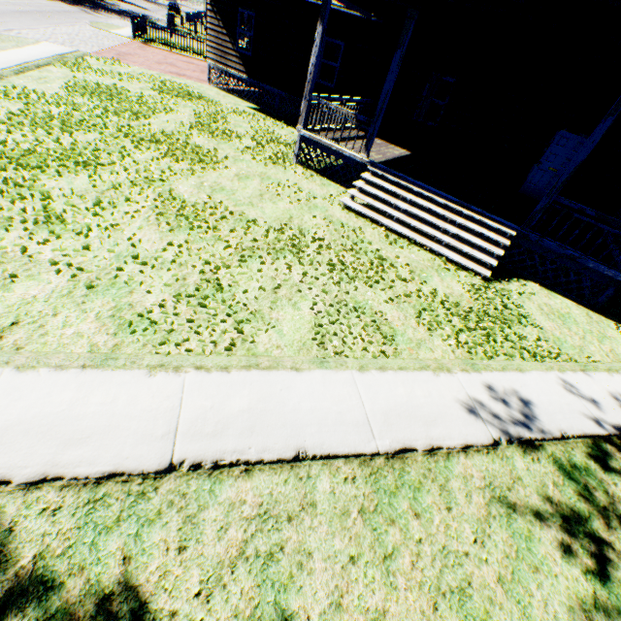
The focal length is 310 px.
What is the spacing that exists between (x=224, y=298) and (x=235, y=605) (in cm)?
372

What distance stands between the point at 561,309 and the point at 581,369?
2.48m

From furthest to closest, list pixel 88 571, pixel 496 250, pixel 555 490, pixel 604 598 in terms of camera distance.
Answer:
pixel 496 250
pixel 555 490
pixel 604 598
pixel 88 571

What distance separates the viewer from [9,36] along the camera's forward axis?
1396 centimetres

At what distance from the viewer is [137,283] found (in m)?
4.81

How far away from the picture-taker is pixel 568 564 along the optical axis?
323 centimetres

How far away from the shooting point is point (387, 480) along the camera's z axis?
3.41 metres

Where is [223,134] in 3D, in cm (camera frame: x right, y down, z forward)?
(-321, -652, 1149)

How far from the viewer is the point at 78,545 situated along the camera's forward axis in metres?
2.43

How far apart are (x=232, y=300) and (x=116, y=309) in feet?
5.25

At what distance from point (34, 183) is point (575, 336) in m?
11.8

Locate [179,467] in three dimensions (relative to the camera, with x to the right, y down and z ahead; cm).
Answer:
(-127, 152, 301)

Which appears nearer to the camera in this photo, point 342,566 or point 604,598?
point 342,566

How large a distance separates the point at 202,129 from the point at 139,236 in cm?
757

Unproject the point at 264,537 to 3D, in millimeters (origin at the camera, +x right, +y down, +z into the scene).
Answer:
(-411, 2018, 2766)

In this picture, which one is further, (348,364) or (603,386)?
(603,386)

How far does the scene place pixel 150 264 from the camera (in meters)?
5.21

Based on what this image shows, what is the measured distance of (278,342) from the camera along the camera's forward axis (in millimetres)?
4645

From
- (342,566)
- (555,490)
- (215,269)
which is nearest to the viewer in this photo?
(342,566)

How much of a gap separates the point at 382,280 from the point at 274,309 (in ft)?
8.83

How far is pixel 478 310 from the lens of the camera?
6.74 m

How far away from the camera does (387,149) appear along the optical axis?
38.6 ft

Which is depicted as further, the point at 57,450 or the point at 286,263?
the point at 286,263
